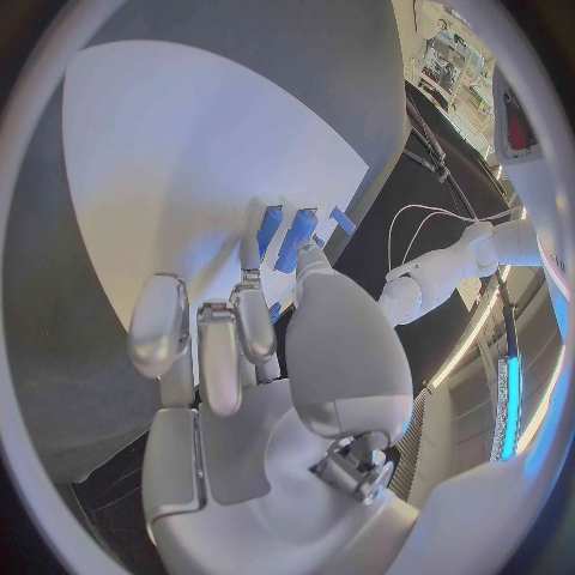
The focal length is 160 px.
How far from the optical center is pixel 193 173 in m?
0.068

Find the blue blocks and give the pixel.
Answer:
(297, 240)

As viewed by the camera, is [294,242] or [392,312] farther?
[392,312]

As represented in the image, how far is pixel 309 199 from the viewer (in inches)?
6.77

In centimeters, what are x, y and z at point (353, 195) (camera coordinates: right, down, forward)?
(15.4, -15.6, 30.4)

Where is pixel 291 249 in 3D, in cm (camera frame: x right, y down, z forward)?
(1.0, -2.9, 15.8)

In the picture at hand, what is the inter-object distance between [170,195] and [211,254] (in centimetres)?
5.2

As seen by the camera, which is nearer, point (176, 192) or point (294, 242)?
point (176, 192)

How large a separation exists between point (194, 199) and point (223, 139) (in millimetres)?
30

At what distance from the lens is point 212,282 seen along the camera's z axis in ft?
0.441

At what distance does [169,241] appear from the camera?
0.080 m

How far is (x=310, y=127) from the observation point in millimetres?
103

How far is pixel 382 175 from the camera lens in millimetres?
415

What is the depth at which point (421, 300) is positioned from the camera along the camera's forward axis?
28.5 cm

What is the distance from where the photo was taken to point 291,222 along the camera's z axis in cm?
14.3

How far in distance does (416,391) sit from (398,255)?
2.797ft

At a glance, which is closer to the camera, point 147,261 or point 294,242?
point 147,261

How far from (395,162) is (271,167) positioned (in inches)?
25.28
